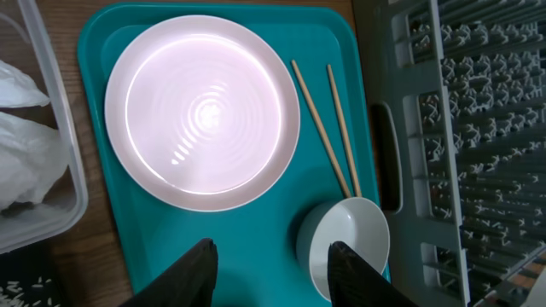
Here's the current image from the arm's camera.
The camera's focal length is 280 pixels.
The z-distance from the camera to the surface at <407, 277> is 39cm.
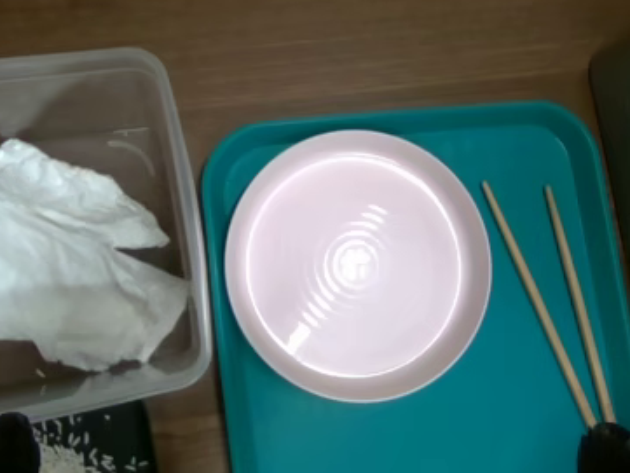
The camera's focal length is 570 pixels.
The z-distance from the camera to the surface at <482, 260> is 41cm.
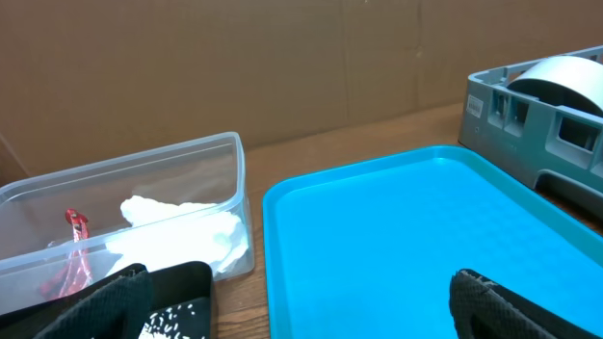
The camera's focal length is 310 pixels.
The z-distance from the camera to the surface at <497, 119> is 42cm.
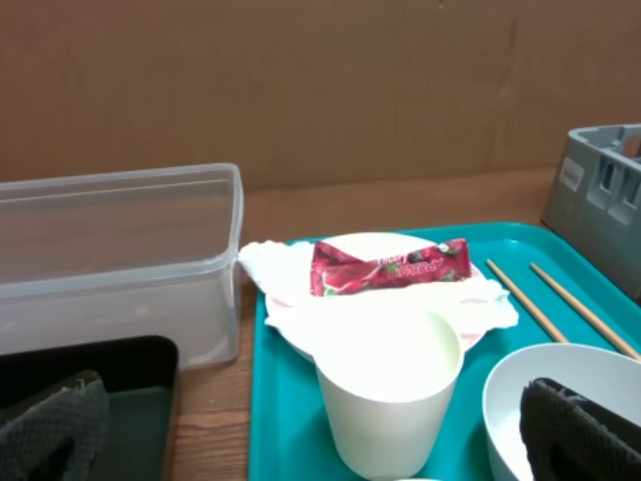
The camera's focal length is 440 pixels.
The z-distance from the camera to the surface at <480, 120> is 60cm.
